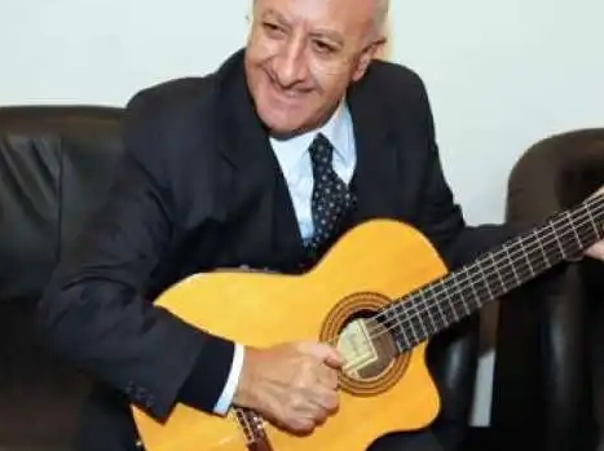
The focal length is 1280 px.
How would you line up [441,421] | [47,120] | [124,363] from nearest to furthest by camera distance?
[124,363] → [441,421] → [47,120]

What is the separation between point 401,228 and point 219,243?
285 mm

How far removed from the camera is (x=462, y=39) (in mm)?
2651

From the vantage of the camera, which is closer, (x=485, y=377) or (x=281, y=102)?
(x=281, y=102)

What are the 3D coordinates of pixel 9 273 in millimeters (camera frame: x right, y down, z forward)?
(-587, 96, 2581)

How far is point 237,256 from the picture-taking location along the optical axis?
79.0 inches

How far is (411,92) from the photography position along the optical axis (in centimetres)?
218

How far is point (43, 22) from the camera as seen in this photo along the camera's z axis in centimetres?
260

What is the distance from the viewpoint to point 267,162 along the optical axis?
197cm

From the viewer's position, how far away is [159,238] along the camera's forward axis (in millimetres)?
1925

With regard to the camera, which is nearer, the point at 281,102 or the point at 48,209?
the point at 281,102

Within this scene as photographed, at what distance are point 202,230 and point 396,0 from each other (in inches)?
34.6

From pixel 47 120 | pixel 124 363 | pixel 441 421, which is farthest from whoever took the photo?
pixel 47 120

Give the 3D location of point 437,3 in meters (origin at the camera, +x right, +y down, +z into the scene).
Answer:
(0.28, -0.45, 2.62)

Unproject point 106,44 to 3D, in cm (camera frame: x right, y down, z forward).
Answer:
(-40, -37, 262)

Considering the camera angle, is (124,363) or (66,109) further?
(66,109)

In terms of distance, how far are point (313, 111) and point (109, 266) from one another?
39 cm

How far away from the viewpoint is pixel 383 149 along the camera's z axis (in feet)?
6.89

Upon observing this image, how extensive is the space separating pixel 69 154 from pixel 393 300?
2.82 feet

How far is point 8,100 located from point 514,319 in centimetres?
114

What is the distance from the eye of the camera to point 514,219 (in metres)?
2.30

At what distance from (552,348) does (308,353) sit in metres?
0.47

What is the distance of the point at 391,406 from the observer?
6.47 feet
